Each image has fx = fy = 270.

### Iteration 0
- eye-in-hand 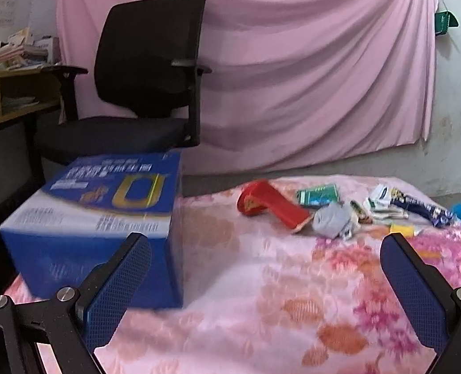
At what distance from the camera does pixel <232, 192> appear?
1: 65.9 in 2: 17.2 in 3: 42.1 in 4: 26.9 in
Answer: 2
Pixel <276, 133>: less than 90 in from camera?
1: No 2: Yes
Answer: 2

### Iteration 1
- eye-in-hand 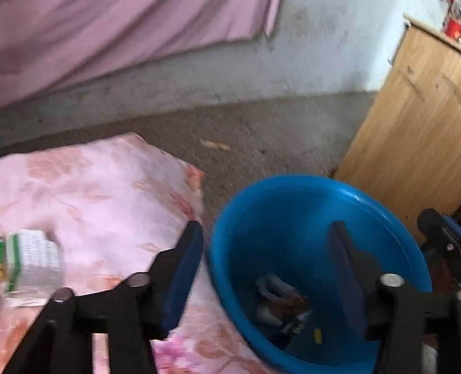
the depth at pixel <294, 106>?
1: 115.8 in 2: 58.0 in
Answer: 2
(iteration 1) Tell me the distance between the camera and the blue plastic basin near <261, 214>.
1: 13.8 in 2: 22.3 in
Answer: 1
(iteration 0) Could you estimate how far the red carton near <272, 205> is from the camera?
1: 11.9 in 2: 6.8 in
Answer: 1
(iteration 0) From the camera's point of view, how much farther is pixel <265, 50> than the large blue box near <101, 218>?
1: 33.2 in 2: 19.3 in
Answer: 1
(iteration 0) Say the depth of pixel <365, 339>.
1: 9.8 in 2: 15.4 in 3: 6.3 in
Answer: 3
